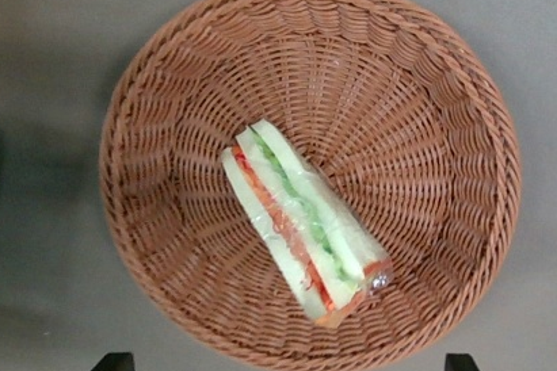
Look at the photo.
Question: gripper close to the sandwich: should it move right or left to back off?
Answer: Left

Question: Please indicate whether the round reddish-brown wicker basket at (363, 77) is to the right or left of the gripper jaws in the image.
Answer: Right

Question: To get to the sandwich, does the round reddish-brown wicker basket at (363, 77) need to travel up or down in the frame?
Answer: Down

